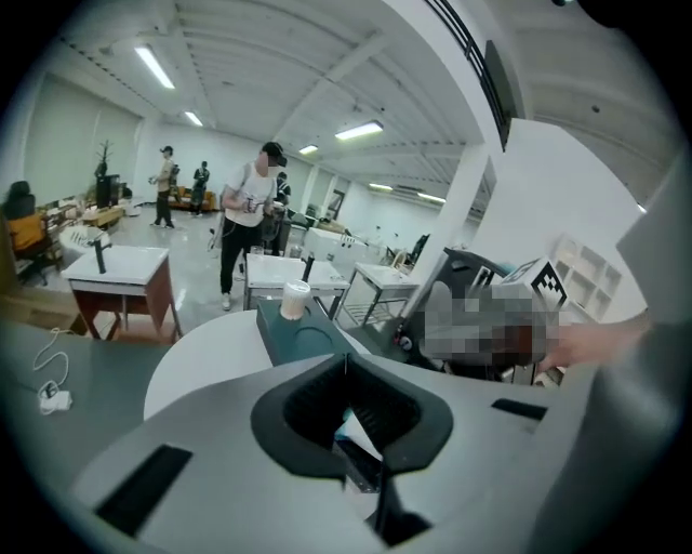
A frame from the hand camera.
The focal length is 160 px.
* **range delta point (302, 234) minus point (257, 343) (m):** 4.89
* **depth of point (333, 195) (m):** 5.56
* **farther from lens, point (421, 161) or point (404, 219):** point (404, 219)
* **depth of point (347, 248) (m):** 4.50
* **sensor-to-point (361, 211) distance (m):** 6.06
